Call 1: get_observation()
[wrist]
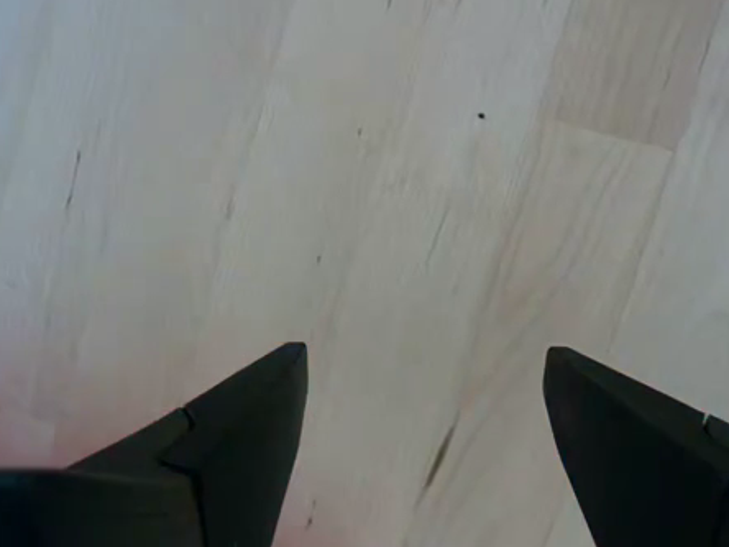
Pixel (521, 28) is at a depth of 7.1 inches.
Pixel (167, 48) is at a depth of 7.9 inches.
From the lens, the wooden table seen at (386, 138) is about 7.4 inches away.
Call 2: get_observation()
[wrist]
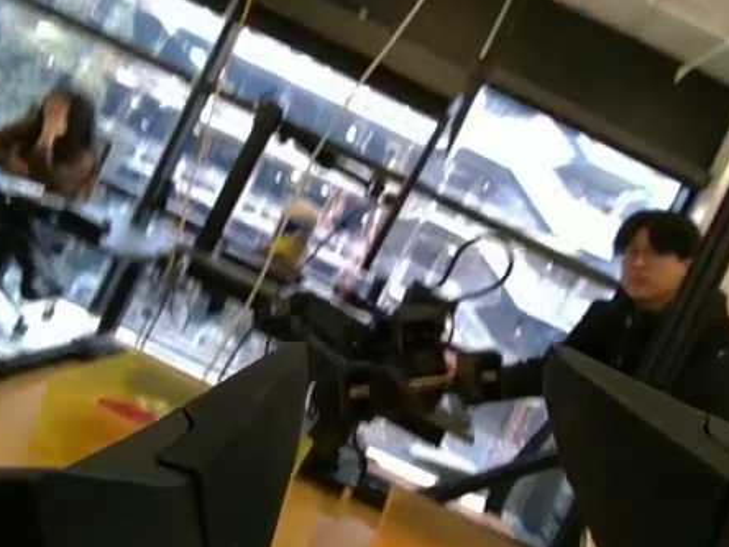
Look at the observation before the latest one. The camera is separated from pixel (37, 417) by 8.3 inches.
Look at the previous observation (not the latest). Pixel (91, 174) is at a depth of 8.1 inches.
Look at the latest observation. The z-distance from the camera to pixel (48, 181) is 94.1 inches.
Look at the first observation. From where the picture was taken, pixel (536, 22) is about 7.1 inches away.
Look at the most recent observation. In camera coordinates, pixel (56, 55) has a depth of 134.9 inches.
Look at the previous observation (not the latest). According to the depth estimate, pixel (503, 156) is 7.1 inches from the camera.
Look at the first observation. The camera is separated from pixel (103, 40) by 8.1 inches.
